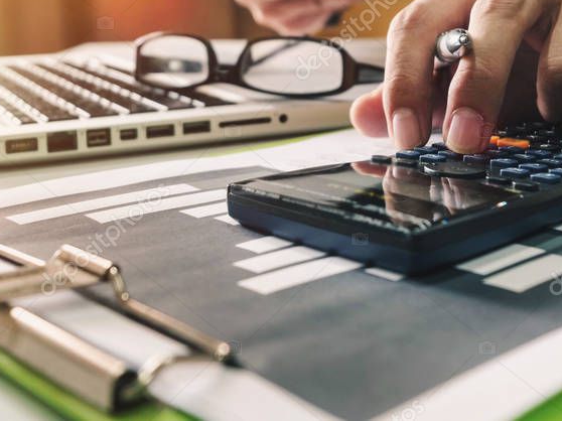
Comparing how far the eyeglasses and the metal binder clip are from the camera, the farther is the eyeglasses.
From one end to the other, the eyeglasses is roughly 0.149m.
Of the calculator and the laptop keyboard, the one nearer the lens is the calculator.
